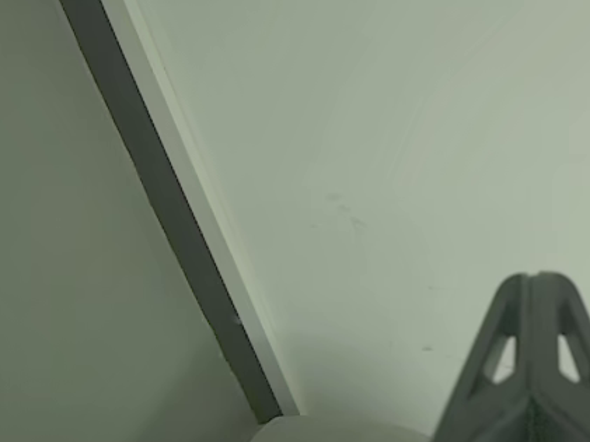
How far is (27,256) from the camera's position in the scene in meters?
0.680

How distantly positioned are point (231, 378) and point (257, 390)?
2.06 inches

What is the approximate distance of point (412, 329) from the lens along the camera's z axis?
763mm

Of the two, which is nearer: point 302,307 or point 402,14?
point 402,14

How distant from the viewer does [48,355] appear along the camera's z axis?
68.9 centimetres

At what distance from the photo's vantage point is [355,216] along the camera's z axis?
2.343 ft

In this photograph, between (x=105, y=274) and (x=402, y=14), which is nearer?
(x=402, y=14)

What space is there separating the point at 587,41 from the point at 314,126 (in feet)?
0.874

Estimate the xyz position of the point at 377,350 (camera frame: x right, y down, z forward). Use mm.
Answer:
(92, 149, 794)

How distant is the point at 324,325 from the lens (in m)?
0.801

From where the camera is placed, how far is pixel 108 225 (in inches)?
30.25

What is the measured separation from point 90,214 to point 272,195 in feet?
0.558

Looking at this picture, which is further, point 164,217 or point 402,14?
point 164,217

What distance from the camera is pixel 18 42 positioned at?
2.270ft

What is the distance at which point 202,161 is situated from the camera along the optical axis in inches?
29.39

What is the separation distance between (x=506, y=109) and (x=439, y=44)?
8.2cm

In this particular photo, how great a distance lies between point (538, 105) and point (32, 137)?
0.445 metres

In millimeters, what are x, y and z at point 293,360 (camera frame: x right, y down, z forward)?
(-1, 166, 844)

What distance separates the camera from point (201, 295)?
851 mm

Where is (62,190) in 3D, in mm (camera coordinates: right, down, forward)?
(-202, -25, 721)

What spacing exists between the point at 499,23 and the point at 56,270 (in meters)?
0.453
